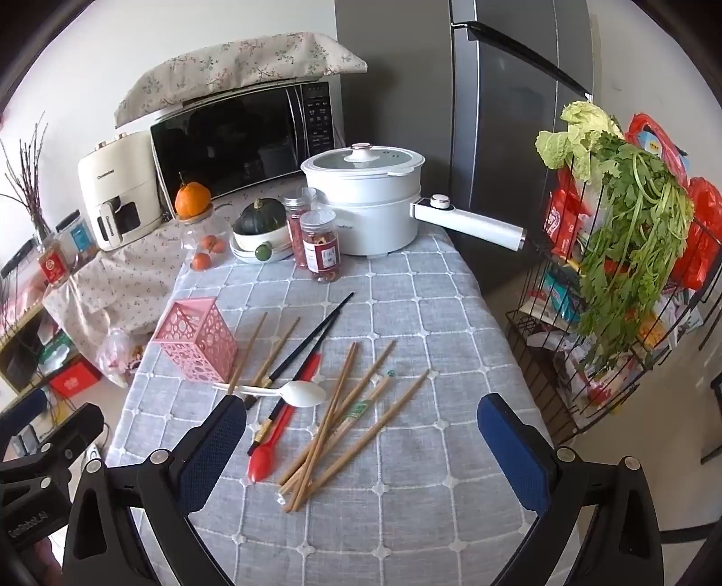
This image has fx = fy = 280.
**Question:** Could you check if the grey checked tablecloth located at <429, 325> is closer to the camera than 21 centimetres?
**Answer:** nope

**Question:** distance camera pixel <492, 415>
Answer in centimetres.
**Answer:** 9.1 centimetres

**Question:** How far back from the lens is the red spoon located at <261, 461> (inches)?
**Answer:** 10.1 inches

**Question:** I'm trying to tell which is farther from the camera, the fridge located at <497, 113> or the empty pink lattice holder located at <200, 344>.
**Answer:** the fridge

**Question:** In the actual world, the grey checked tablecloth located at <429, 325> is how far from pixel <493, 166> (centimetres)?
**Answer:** 44.4 centimetres

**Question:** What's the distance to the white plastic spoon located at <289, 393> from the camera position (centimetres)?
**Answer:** 30.8 centimetres

